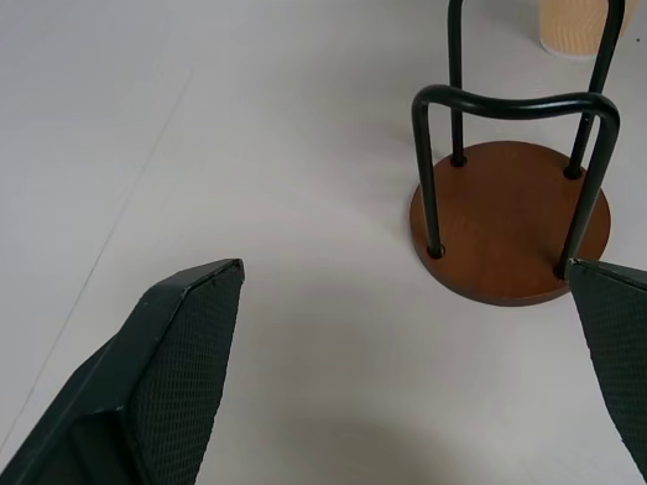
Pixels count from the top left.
Please tell me the depth of the surface at (397, 283) as seen from the camera. Use cm. That's 25.9 cm.
how much further is the surface at (131, 155) than the surface at (626, 230) from the cam
Use cm. About 12.3 cm.
how far is it the surface at (176, 437) to the surface at (162, 483)
Use cm. Around 0.6 cm, point to point.
In terms of depth, which comes first from the camera: the surface at (526, 150) or the surface at (162, 483)? The surface at (162, 483) is closest.
What's the depth to the surface at (176, 437)? Use cm. Its depth is about 7.1 cm.
I want to know how far the surface at (145, 407) is from the camera. Use cm. Roughly 6.4 cm from the viewpoint.
